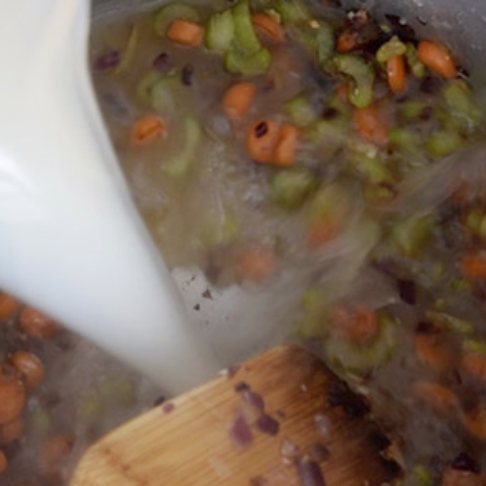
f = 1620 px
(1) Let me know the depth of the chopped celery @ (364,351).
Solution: About 530 mm.
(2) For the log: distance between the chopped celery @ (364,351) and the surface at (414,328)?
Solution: About 18 mm.
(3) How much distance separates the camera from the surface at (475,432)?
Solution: About 526 mm.
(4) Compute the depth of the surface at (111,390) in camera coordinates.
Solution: About 536 mm.
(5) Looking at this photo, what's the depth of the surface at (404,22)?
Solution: About 550 mm.
